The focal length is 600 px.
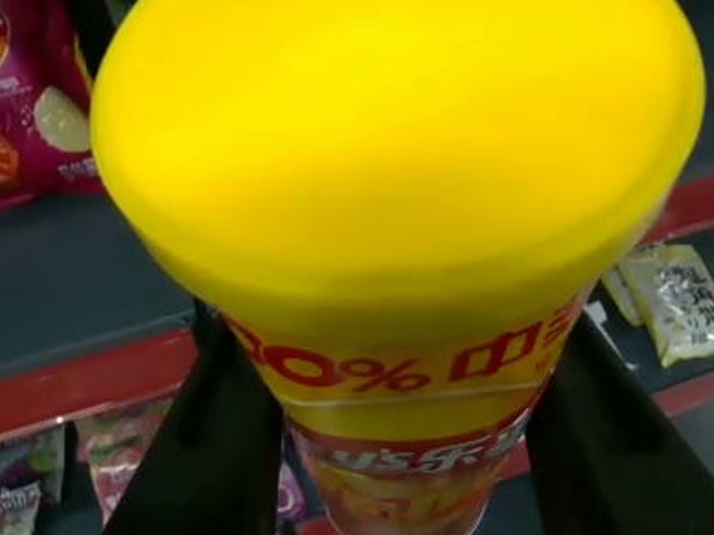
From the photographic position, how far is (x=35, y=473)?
0.75m

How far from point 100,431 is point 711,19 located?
0.84 metres

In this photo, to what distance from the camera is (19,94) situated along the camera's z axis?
438 mm

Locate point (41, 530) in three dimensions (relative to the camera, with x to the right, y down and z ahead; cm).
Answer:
(-38.3, 32.0, 70.6)

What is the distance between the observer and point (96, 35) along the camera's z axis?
52.2cm

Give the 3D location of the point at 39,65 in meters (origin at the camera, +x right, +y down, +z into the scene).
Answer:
(-0.240, -0.152, 0.453)

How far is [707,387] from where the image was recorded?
830 millimetres

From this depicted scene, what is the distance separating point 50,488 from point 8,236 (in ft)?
1.38

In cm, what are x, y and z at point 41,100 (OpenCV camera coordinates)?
(-23.5, -12.4, 44.6)

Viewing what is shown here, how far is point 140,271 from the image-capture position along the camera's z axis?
0.43 meters

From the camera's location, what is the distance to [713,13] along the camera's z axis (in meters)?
0.62

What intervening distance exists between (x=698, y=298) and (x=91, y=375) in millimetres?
832

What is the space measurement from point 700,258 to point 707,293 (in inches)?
2.52

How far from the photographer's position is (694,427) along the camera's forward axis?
1200 mm

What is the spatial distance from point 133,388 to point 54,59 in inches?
10.84

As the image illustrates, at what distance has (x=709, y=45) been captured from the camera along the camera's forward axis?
57.5cm

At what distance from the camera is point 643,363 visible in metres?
0.82
